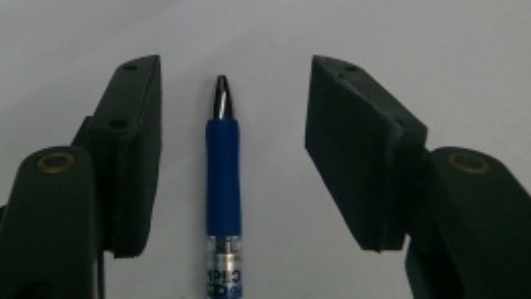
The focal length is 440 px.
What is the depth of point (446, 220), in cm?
6.4
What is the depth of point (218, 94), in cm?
15.5
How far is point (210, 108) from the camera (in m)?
0.160
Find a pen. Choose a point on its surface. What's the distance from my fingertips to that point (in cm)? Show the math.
Where the fingertips would meet: pixel (245, 95), depth: about 11.2 cm
Pen: pixel (222, 129), depth: about 14.8 cm
Ahead = object depth - fingertip depth = 14.8 - 11.2 = 3.6 cm
Right of the fingertips: about -0.4 cm
Down from the fingertips: about 1.2 cm
Distance = sqrt(ahead^2 + right^2 + down^2) = sqrt(3.6^2 + (-0.4)^2 + 1.2^2) = 3.8 cm
